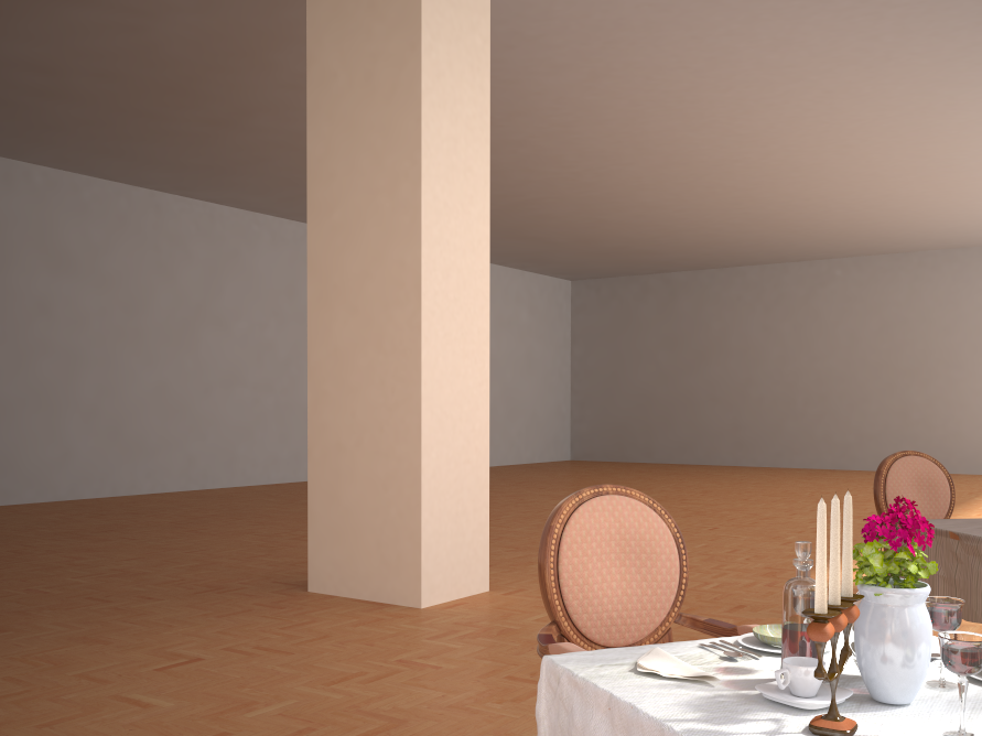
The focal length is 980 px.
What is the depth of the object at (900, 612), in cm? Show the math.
Opposite edges: (896, 497), (896, 705)
Physical size: about 30.9 cm
Size in the image = 705 - 497 = 208 px
Depth = focal length * physical size / size in the image = 980 * 30.9 / 208 = 145.6 cm
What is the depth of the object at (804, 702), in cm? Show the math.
Opposite edges: (758, 691), (853, 692)
Physical size: about 14.2 cm
Size in the image = sqrt((853 - 758)^2 + (692 - 691)^2) = 95 px
Depth = focal length * physical size / size in the image = 980 * 14.2 / 95 = 146.5 cm
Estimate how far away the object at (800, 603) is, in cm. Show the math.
Opposite edges: (808, 542), (778, 681)
Physical size: about 22.6 cm
Size in the image = sqrt((808 - 778)^2 + (681 - 542)^2) = 142 px
Depth = focal length * physical size / size in the image = 980 * 22.6 / 142 = 156.0 cm
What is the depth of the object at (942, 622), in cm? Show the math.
Opposite edges: (947, 596), (935, 686)
Physical size: about 14.2 cm
Size in the image = sqrt((947 - 935)^2 + (686 - 596)^2) = 91 px
Depth = focal length * physical size / size in the image = 980 * 14.2 / 91 = 152.9 cm
